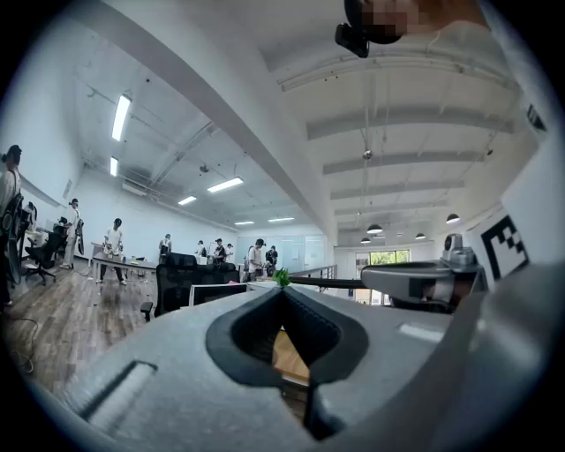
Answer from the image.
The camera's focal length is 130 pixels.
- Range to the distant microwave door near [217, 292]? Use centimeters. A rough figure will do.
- The depth is 65 centimeters.
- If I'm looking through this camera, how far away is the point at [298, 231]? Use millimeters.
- 6111 millimeters, roughly.
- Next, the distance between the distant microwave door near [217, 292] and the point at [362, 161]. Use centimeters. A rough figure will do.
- About 409 centimeters, straight-line.
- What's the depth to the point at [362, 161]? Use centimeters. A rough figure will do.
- The point at [362, 161] sits about 312 centimeters away.
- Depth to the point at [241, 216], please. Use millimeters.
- 6346 millimeters.
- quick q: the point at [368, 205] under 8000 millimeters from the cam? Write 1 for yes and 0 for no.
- 1
